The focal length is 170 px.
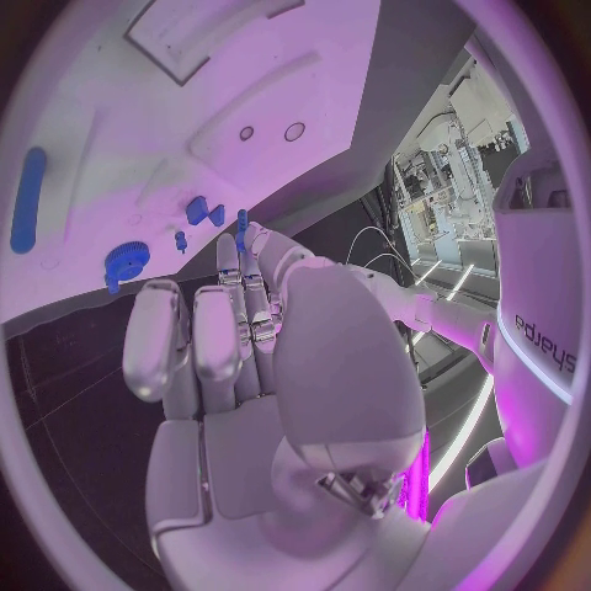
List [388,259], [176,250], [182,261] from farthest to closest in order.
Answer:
[388,259] → [182,261] → [176,250]

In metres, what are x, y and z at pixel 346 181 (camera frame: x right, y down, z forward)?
(0.137, -0.218, 0.351)

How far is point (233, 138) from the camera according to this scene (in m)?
0.109

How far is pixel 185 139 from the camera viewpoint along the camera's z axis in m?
0.086

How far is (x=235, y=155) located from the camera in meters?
0.128

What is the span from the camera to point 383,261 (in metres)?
0.619

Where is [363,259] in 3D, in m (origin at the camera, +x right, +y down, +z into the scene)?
(0.302, -0.117, 0.632)

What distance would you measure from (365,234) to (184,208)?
0.643m

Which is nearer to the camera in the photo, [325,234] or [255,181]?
[255,181]

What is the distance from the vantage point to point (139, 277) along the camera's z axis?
219mm

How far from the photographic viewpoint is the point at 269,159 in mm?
158

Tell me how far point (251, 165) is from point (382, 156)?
0.313 meters

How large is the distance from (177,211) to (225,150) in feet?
0.256

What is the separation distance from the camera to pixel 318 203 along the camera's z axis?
1.363ft

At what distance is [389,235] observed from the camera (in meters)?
0.598

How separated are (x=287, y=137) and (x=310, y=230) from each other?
50.1 cm

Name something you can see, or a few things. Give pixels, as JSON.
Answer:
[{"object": "long blue bar", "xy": [28, 201]}]

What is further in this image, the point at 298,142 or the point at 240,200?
the point at 240,200
